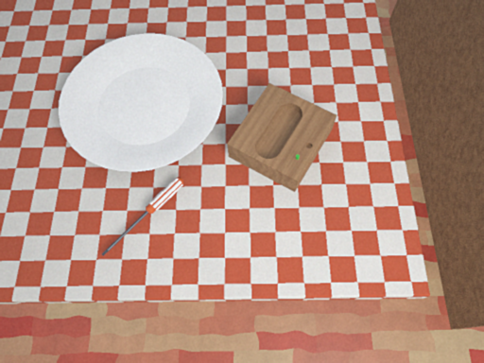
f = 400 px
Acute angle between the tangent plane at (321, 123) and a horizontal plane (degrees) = 0
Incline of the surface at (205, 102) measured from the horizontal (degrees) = 24
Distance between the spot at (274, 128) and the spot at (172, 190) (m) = 0.17
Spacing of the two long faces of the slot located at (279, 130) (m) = 0.04
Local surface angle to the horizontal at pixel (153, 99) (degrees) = 0
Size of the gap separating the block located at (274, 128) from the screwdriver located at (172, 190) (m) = 0.08
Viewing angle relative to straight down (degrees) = 23
